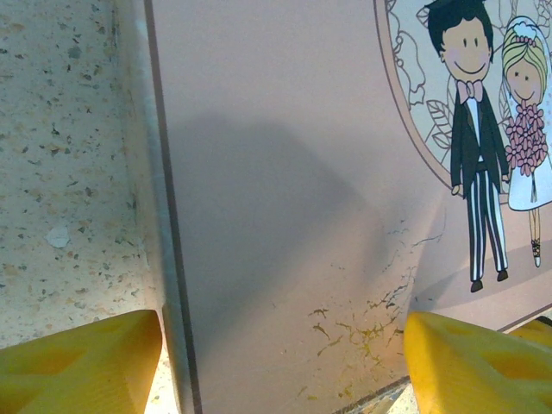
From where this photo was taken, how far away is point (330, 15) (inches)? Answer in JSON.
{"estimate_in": 3.2}
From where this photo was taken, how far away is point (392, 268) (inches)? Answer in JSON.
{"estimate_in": 3.6}
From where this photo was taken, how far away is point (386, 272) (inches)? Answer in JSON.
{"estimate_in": 3.6}
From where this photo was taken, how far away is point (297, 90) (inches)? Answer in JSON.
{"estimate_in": 3.1}
